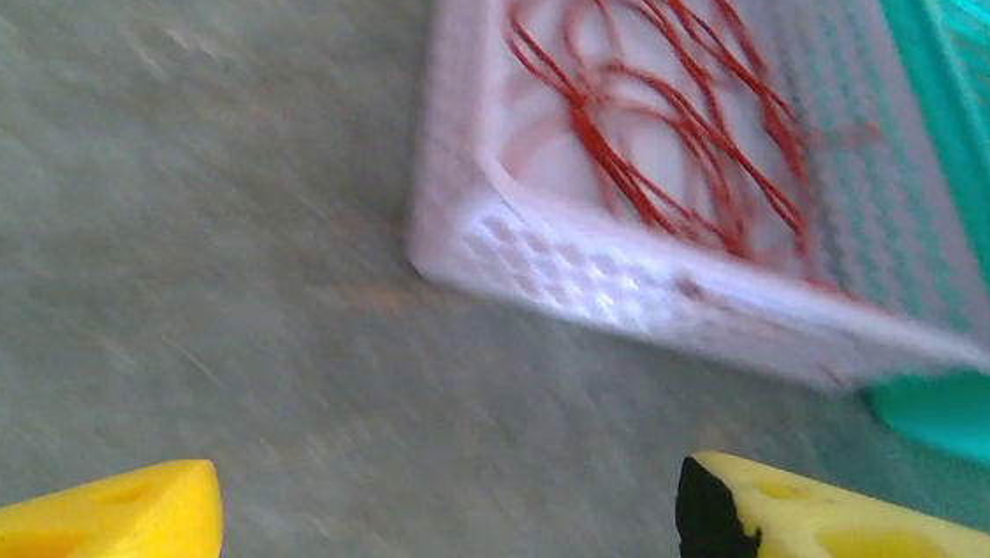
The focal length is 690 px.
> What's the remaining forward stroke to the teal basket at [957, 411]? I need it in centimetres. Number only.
18.2
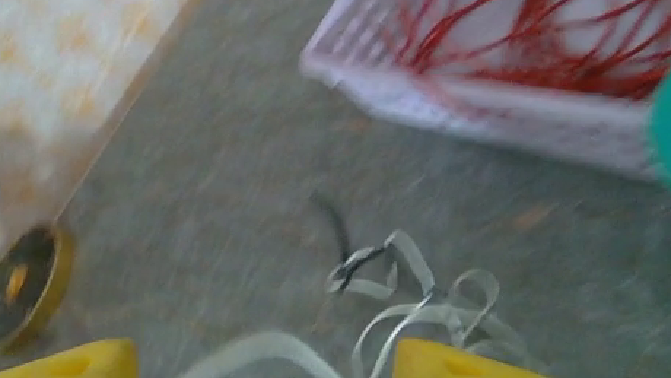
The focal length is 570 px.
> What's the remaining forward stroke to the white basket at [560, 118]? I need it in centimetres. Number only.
17.3
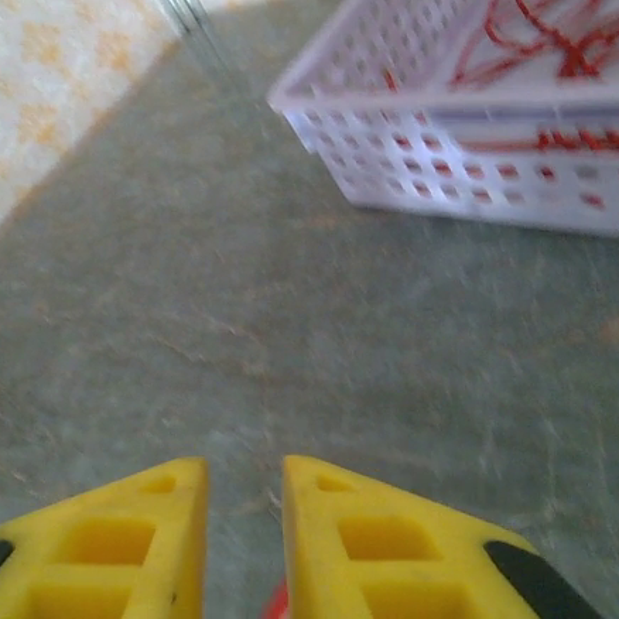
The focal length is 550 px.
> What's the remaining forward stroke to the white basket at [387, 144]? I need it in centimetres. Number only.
18.7
